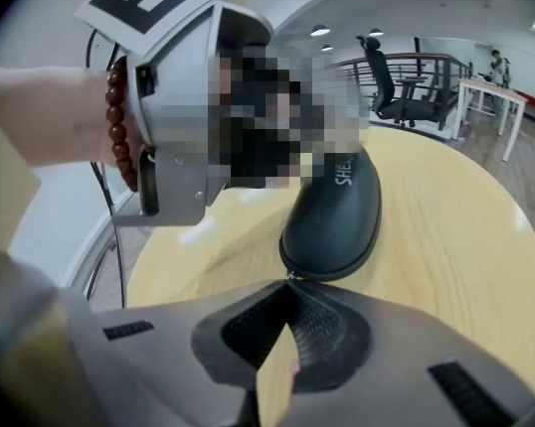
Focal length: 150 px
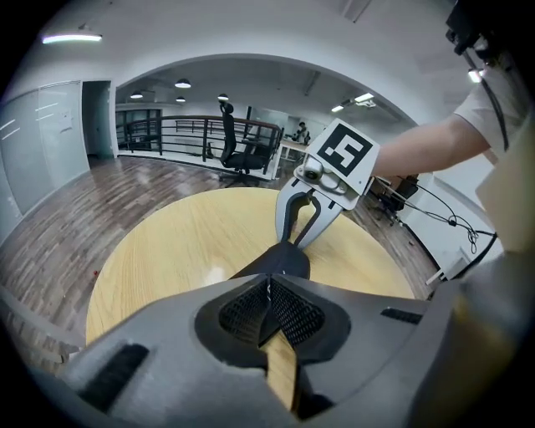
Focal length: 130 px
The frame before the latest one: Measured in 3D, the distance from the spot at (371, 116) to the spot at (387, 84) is 101.1 centimeters.
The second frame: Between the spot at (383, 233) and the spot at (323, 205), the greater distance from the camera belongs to the spot at (383, 233).
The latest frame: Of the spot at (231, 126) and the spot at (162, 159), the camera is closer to the spot at (231, 126).
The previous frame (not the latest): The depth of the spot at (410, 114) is 80.5 centimeters.
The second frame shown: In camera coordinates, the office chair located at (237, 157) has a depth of 157.6 centimeters.
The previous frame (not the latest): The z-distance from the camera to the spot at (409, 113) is 80.9 centimeters.
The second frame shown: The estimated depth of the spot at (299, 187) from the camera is 18.8 centimeters.
